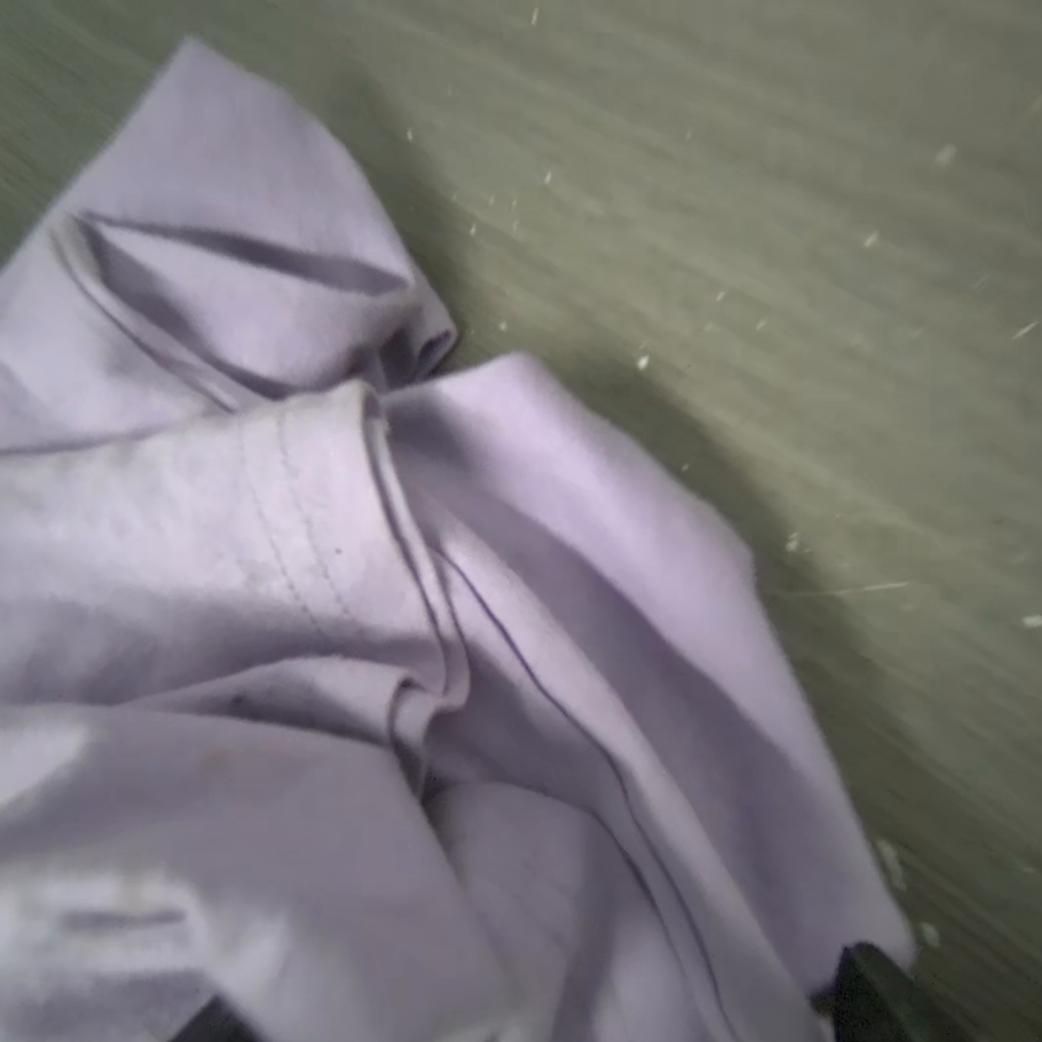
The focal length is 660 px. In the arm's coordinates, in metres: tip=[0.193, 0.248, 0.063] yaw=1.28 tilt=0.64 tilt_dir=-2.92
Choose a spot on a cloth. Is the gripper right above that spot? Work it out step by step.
Cloth: at (262, 675)
Where the gripper would land: (645, 867)
Error right in the image ≈ -0.046 m
Error up in the image ≈ 0.039 m
Image right, in the arm's axes = (cos(yaw), sin(yaw)) = (cos(1.28), sin(1.28)) = (0.287, 0.958)
Image up, in the arm's axes = (-sin(yaw), cos(yaw)) = (-0.958, 0.287)
Move = error right · image right + error up · image up = -0.046 · (0.287, 0.958) + 0.039 · (-0.958, 0.287) = (-0.051, -0.033) m
New position = tip + move = (0.193, 0.248) + (-0.051, -0.033) = (0.142, 0.215) m
Distance to move = √((-0.051)² + (-0.033)²) = 0.061 m
Lined up (within 0.02 m)? 0.061 ≥ 0.02, so no
